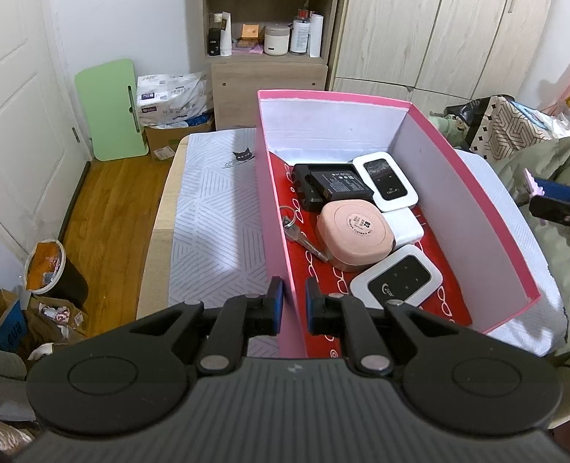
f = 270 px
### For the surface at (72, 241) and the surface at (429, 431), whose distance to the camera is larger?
the surface at (72, 241)

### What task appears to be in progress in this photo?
A gripper appears to be placing items into a box or taking them out of it.

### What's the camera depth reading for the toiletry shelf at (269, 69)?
89.7cm

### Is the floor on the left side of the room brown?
Yes, the floor on the left side of the room is brown.

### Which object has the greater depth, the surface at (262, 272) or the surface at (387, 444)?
the surface at (262, 272)

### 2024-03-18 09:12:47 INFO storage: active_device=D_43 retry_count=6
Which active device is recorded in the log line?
The active device recorded in the log line is D_43.

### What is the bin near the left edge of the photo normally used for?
A bin of this kind is normally used for holding rubbish until it is thrown away.

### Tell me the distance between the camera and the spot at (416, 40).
78.6cm

